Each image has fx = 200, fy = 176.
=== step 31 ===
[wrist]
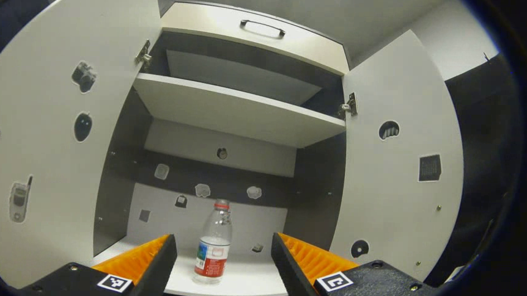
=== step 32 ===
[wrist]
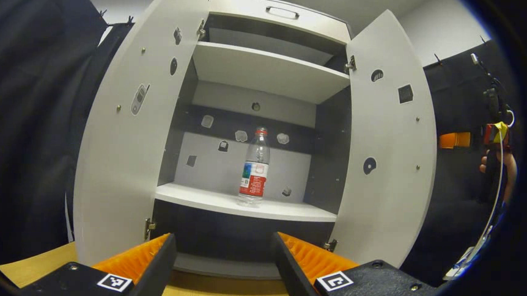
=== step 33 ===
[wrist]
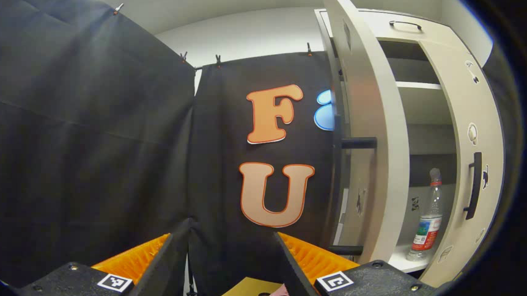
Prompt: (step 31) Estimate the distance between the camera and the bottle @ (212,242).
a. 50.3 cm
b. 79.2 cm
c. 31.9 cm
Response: c

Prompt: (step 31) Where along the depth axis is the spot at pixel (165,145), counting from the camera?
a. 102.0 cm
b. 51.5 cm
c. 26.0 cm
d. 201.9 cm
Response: b

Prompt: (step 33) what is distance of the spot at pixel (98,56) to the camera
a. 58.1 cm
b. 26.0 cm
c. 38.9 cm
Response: c

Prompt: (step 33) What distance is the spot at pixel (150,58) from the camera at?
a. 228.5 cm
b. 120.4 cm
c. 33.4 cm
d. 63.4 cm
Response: d

